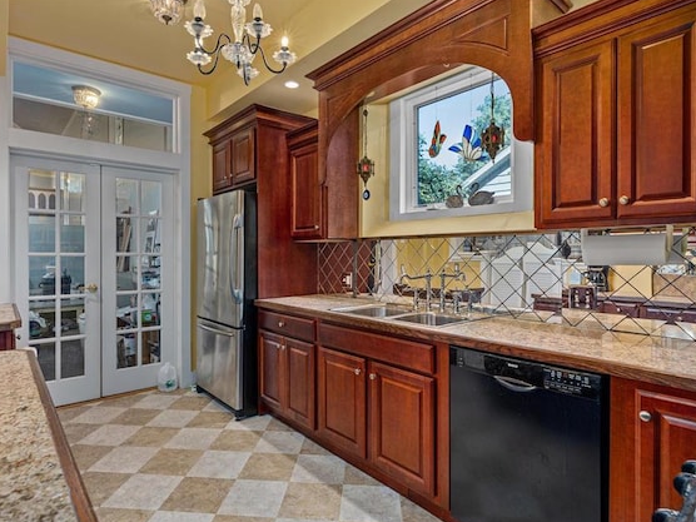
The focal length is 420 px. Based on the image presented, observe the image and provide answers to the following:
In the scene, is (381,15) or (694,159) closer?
(694,159)

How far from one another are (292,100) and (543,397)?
2.98 m

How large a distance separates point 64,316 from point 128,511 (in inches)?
81.2

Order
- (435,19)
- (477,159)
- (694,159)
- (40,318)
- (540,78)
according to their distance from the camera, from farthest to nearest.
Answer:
(40,318) > (477,159) > (435,19) > (540,78) > (694,159)

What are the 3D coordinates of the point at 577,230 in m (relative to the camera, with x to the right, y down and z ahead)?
(1.08, -0.14, 1.98)

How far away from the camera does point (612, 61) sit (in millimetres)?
1626

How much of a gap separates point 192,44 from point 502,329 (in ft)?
10.3

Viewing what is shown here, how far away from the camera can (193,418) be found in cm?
319

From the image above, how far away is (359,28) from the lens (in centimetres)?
240

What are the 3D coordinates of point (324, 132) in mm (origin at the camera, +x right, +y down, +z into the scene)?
(-166, -909, 2933)

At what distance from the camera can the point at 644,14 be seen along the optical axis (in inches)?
60.7

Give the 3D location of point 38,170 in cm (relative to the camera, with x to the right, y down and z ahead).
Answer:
(-251, -73, 333)

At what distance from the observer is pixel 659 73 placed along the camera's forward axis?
1.52 metres

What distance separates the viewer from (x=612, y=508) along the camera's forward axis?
1.42 m

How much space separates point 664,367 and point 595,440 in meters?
0.34

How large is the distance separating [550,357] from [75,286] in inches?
143

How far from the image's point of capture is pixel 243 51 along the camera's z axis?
6.76 ft

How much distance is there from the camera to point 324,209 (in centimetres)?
312

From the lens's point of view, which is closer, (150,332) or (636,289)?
(636,289)

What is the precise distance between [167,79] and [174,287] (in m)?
1.94

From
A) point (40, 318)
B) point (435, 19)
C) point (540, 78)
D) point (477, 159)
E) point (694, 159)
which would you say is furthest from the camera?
point (40, 318)

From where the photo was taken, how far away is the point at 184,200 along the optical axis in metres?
3.94

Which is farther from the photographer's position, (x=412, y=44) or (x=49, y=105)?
(x=49, y=105)
